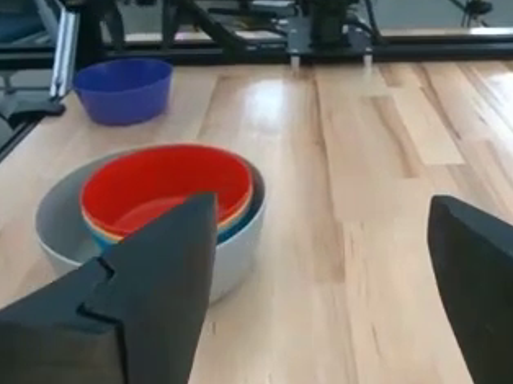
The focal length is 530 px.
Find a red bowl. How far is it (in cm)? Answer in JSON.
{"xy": [147, 178], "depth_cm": 41.8}
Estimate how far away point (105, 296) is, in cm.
6.4
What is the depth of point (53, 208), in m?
0.37
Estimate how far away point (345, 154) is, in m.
0.54
